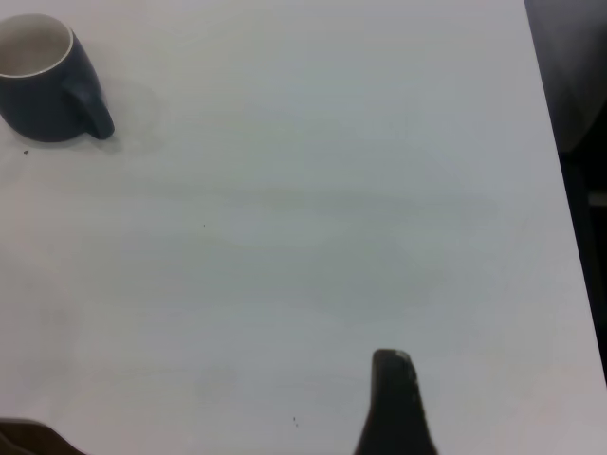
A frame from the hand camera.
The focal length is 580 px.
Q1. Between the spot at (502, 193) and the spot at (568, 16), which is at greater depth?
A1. The spot at (568, 16)

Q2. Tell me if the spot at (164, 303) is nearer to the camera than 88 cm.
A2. Yes

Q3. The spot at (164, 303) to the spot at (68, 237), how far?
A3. 11.0 cm

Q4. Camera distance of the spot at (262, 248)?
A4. 51.9 cm

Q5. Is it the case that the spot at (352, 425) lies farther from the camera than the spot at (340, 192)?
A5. No

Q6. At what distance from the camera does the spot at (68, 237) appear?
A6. 51.7 cm

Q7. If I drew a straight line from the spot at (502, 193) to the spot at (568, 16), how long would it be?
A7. 49.1 cm

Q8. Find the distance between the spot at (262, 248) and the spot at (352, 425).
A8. 16.9 cm

